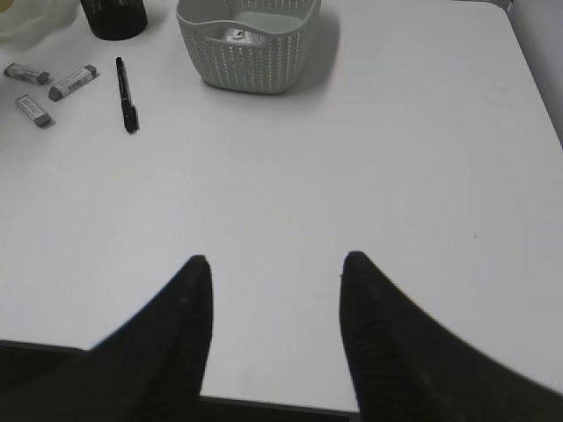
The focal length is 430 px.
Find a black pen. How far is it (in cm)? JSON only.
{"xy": [129, 112], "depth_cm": 48.7}
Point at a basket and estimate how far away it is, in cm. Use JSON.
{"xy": [249, 46], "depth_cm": 45.2}
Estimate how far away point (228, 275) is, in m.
0.368
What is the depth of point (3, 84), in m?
0.529
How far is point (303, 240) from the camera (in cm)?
38.9
